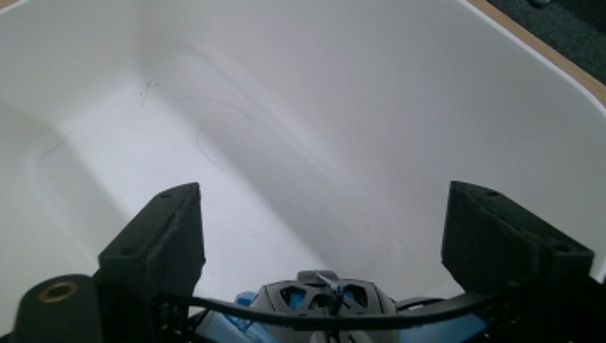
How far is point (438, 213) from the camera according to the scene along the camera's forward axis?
0.21 m

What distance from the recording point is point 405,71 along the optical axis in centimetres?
16.5

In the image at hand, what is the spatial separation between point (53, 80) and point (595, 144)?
0.887 feet

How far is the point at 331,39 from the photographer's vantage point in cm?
18.5

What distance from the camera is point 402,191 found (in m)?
0.22

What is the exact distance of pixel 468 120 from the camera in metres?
0.16

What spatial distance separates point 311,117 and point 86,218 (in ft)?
0.51

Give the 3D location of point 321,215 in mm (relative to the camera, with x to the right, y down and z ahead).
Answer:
(12, 29, 242)

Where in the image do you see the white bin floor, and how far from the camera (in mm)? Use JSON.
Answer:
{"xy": [213, 146], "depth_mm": 255}

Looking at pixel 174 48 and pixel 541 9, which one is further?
pixel 541 9

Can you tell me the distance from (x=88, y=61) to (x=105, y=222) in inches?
4.08

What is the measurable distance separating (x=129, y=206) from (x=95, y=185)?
2.8 centimetres

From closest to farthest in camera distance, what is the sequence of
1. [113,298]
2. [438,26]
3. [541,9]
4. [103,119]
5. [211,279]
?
[113,298]
[438,26]
[211,279]
[103,119]
[541,9]

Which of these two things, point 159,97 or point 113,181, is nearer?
point 113,181

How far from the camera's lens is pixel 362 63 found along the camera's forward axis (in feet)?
0.59

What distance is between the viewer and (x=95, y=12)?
214 millimetres

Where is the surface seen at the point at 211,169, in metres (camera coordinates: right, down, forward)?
(-0.062, -0.001, 0.248)

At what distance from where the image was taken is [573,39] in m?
1.30
